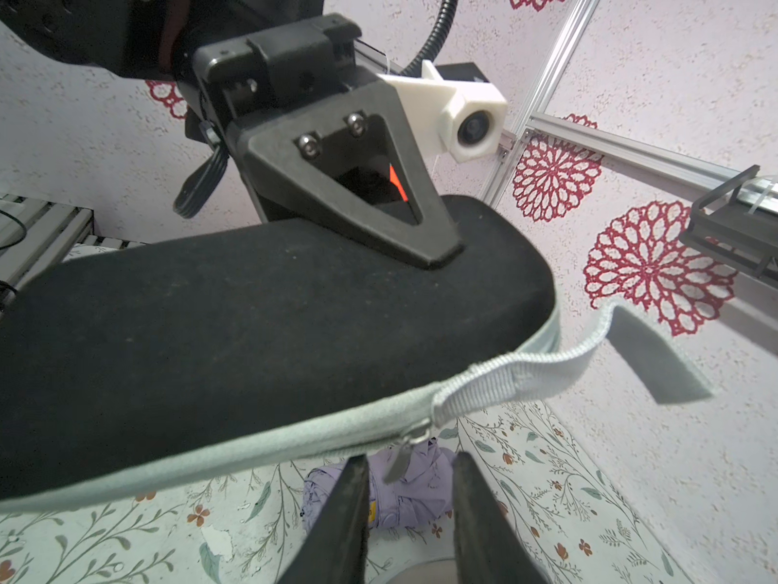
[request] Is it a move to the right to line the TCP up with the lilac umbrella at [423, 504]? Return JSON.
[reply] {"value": true}
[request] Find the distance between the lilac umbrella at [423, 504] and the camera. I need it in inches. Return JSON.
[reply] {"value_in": 12.1}
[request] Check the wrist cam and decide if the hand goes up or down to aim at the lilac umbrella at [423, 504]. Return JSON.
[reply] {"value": "down"}
